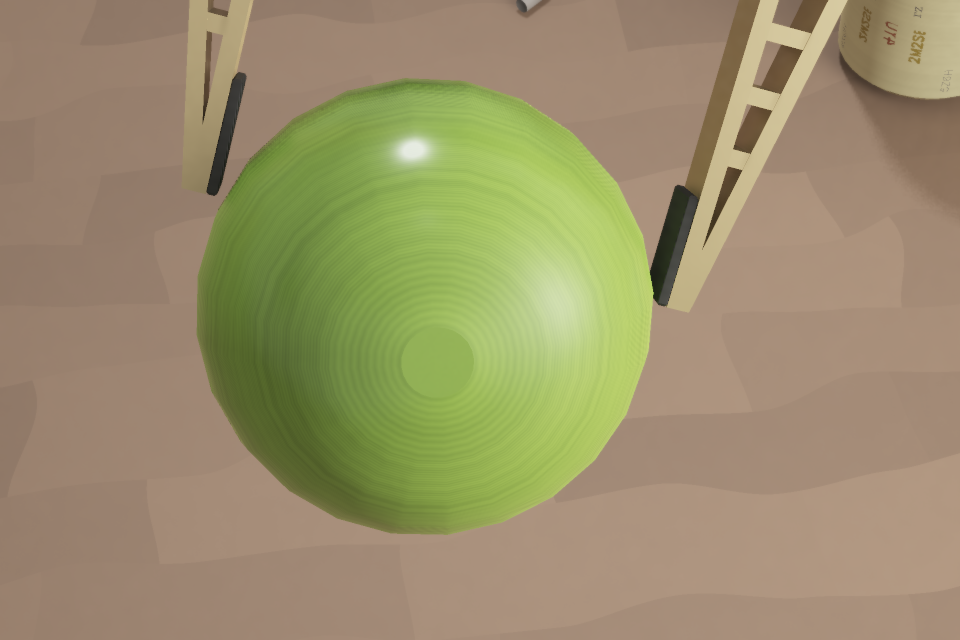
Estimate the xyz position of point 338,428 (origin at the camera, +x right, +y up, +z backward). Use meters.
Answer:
(-0.023, -0.018, -0.267)

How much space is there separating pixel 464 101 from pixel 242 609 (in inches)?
11.22

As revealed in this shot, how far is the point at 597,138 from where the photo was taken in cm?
65.6

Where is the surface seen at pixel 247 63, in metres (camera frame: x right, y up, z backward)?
(-0.098, 0.108, -0.696)

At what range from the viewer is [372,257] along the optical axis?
26.0cm

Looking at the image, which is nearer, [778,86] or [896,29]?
[778,86]

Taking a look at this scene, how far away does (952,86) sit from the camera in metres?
0.649

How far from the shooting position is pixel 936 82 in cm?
64.7

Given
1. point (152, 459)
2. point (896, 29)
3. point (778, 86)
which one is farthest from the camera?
point (896, 29)

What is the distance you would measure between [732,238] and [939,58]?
0.365ft

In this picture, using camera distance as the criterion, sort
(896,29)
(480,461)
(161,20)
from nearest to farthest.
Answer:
(480,461) < (896,29) < (161,20)

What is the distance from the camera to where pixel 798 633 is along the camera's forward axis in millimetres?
507

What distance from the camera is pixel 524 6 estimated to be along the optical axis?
71.2 cm

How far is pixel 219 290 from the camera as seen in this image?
0.276 m

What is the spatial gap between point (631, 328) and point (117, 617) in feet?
0.970

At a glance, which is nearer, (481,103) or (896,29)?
(481,103)

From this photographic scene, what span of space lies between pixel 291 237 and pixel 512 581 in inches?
10.97

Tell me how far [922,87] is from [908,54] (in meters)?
0.017

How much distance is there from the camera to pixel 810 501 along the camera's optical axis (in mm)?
538

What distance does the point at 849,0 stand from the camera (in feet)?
2.143

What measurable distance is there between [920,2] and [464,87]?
38.5 centimetres

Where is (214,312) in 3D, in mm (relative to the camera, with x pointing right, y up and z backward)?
(-45, 1, -278)
